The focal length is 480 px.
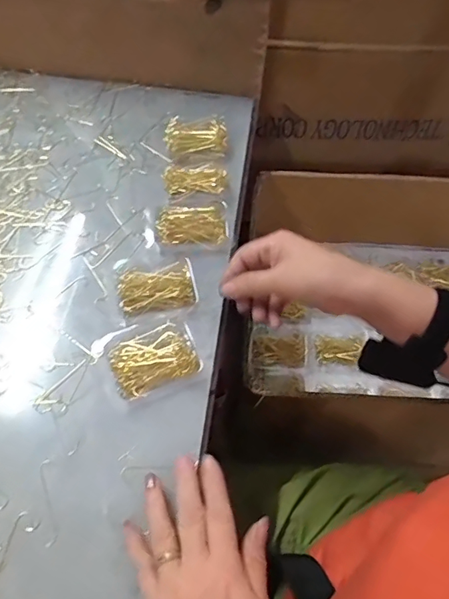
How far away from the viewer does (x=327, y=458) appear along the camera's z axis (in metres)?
0.658

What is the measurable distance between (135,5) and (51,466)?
0.525 metres

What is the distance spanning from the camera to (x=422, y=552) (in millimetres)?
277

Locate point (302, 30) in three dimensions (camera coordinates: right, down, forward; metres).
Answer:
(0.121, -0.418, 0.745)

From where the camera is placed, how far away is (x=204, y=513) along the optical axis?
346 millimetres

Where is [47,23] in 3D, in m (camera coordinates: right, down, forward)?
(-0.226, -0.352, 0.609)

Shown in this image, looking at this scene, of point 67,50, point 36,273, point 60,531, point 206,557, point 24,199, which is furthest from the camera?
point 67,50

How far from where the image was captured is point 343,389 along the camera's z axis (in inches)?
26.59

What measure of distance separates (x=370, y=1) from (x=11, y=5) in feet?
1.517

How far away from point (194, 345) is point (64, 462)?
14.8 centimetres

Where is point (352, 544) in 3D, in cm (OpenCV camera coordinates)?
(11.7, 22.5, 43.9)

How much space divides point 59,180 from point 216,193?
0.186m

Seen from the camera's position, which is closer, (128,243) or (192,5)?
(128,243)

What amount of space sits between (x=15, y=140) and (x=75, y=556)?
1.577 ft

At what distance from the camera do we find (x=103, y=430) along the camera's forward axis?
404mm

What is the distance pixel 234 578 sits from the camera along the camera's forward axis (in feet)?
1.045

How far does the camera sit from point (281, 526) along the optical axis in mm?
526

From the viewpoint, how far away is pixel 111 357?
42.8 cm

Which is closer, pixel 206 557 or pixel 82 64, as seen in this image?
pixel 206 557

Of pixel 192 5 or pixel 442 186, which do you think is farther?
pixel 442 186

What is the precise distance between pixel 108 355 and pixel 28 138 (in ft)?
1.105

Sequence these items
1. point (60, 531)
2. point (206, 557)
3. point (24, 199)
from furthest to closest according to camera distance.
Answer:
point (24, 199), point (60, 531), point (206, 557)

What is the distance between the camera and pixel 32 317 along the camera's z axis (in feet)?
1.529
